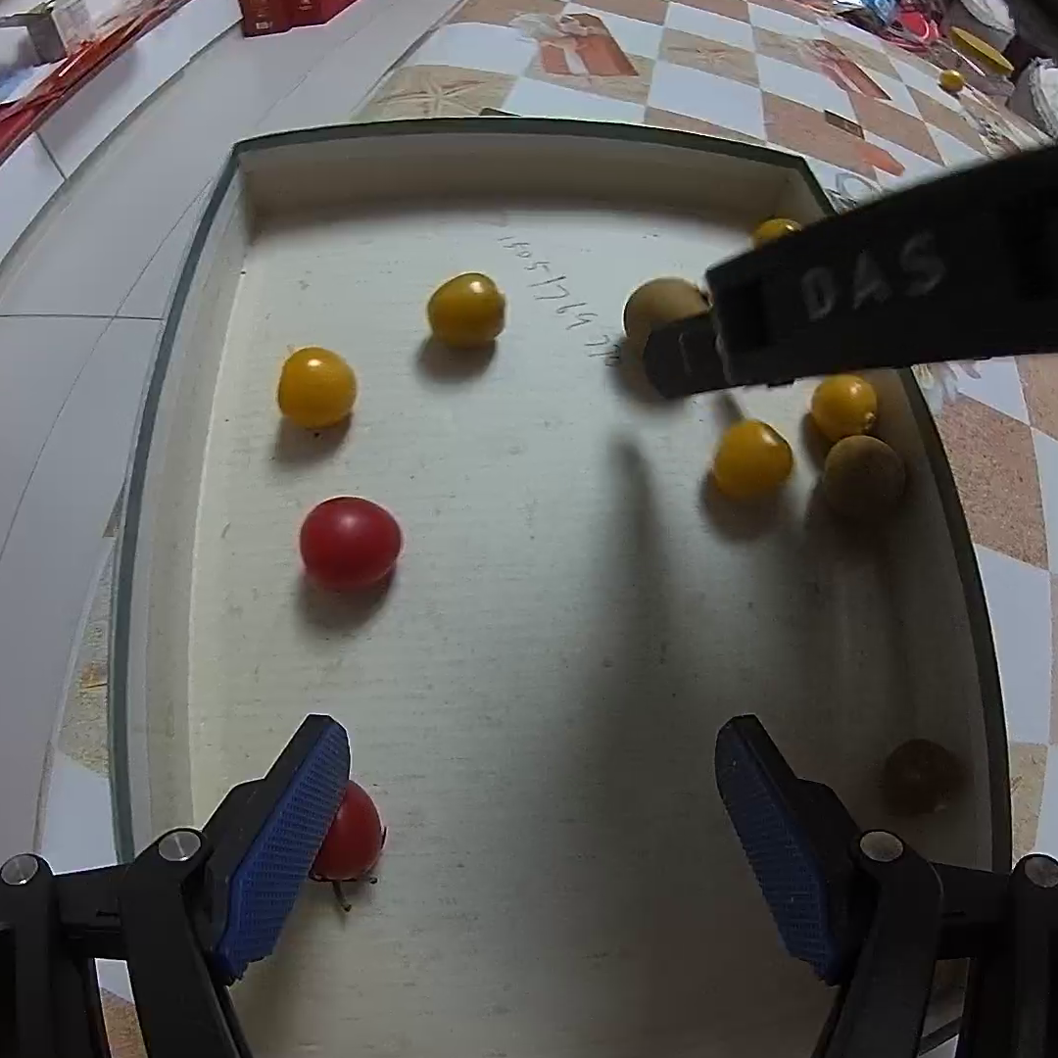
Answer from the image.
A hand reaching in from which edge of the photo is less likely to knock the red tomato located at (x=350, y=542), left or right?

right

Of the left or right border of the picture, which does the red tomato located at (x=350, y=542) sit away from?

right

